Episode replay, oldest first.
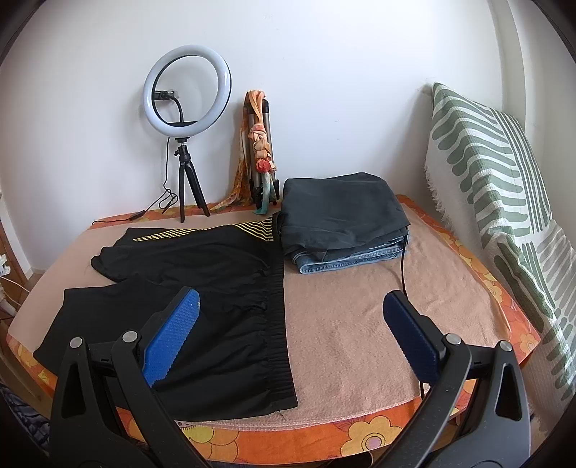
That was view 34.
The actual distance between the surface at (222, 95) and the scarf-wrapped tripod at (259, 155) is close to 18.8 cm.
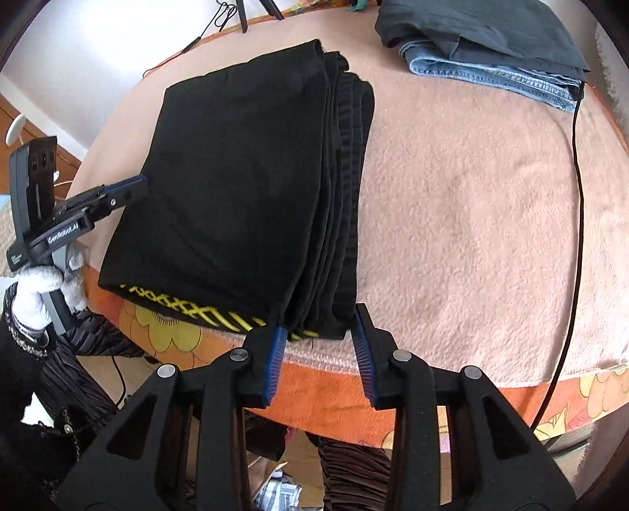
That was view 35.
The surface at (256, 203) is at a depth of 13.9 cm.
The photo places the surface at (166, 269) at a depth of 14.4 cm.
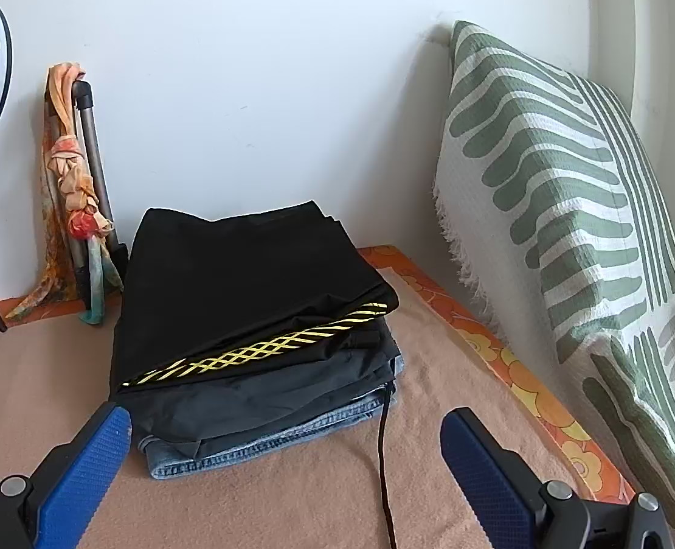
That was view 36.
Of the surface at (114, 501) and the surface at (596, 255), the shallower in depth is the surface at (114, 501).
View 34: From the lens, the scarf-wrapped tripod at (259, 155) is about 55.3 cm away.
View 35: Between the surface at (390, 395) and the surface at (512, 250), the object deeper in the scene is the surface at (512, 250).
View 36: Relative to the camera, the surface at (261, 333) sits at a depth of 29.9 cm.
